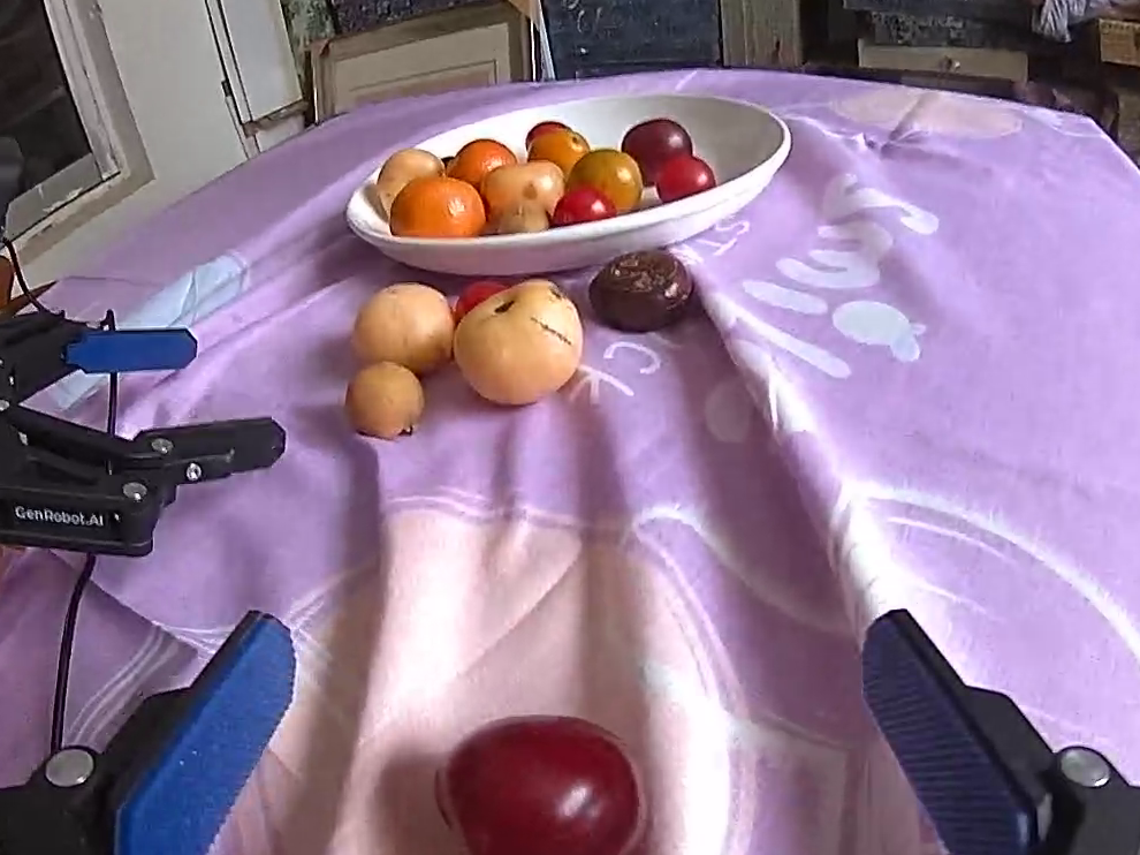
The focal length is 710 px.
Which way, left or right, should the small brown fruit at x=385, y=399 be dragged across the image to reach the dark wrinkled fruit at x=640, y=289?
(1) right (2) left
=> (1)
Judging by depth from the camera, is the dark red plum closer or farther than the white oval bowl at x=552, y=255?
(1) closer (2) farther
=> (1)
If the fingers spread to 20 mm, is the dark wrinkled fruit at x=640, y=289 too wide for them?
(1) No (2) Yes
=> (2)
